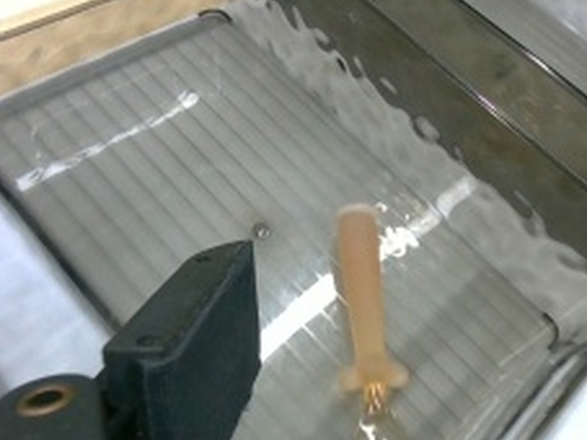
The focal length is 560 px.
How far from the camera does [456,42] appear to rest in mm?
249

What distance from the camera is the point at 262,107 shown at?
0.974ft

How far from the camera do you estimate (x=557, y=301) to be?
0.237m

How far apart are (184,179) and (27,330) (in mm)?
88

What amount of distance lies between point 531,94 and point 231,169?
0.142m

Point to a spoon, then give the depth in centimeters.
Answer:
(365,314), 23.7 centimeters

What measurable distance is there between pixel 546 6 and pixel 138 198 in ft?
0.951

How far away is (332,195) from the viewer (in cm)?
27.2

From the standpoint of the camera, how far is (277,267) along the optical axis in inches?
9.85

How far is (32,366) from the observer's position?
0.730 ft

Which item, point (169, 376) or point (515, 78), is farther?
point (515, 78)

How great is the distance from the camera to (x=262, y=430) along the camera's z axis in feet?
0.702

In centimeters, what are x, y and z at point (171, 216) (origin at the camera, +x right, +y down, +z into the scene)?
(-5.2, -0.2, 25.9)

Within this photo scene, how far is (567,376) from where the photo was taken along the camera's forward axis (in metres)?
0.234

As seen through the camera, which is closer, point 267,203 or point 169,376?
point 169,376

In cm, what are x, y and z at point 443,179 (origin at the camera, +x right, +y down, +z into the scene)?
(7.0, -1.9, 25.5)

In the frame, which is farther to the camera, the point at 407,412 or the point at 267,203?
the point at 267,203

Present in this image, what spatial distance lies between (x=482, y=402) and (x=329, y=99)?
0.168 metres
